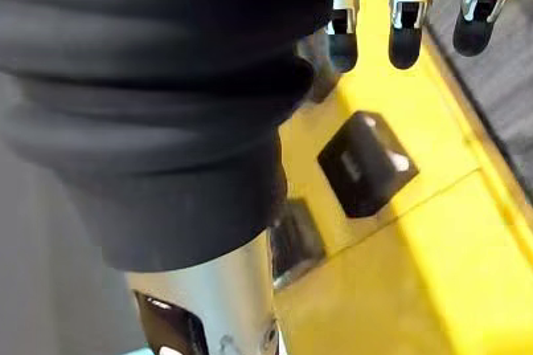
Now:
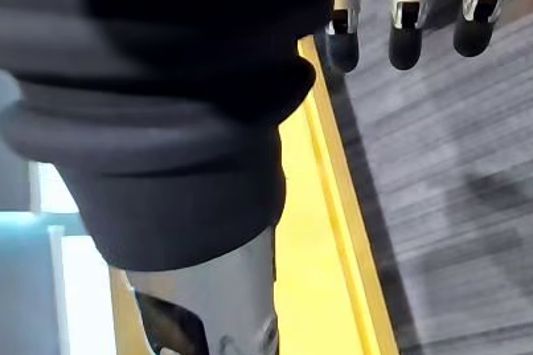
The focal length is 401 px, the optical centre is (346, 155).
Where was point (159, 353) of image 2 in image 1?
on the gripper
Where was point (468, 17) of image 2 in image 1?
on the gripper
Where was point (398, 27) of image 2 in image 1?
on the gripper
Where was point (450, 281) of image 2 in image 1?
out of view
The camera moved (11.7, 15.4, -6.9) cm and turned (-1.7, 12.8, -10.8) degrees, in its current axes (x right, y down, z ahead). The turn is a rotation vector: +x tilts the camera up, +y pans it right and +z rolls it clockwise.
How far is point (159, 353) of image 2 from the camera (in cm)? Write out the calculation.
In image 1: it moves with the camera, so can't triangulate
Depth by eye: about 7.3 cm
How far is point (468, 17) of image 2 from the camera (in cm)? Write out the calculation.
In image 1: it moves with the camera, so can't triangulate
Depth by eye: about 15.1 cm
